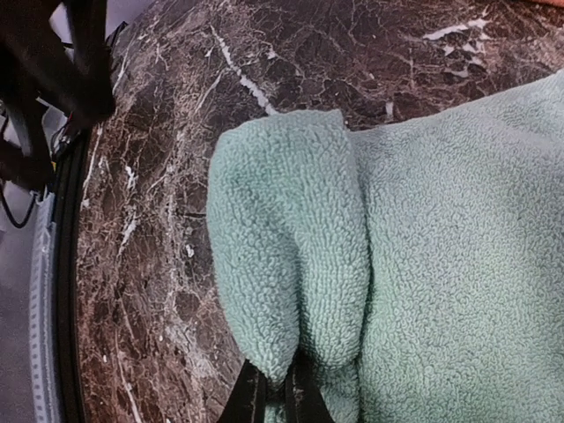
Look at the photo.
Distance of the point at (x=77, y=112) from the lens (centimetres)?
7.3 centimetres
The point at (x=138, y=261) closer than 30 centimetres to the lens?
yes
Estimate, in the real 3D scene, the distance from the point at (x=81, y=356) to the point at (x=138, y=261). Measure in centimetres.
10.1 centimetres
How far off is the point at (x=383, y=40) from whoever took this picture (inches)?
5.5 inches
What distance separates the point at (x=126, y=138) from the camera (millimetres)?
240 millimetres
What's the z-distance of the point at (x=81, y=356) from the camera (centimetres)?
18.1 centimetres
